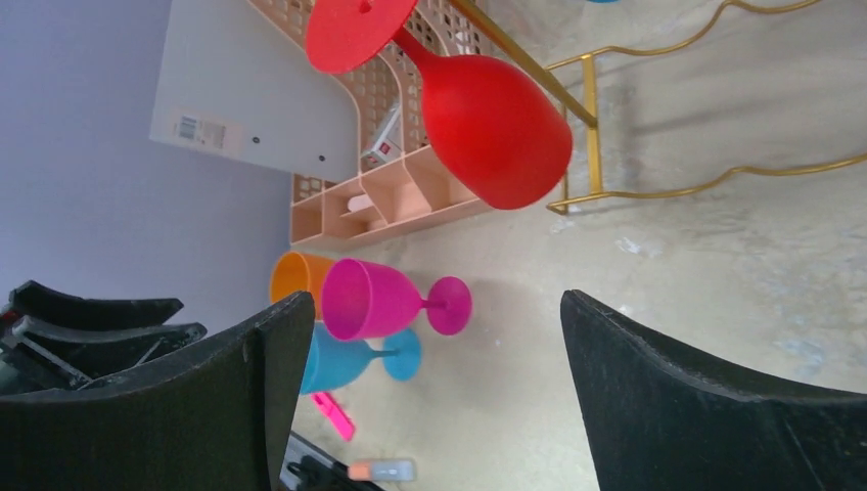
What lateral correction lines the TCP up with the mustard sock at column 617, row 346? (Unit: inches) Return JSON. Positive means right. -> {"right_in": null}
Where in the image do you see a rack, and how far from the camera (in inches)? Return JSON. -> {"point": [634, 193], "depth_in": 17.4}
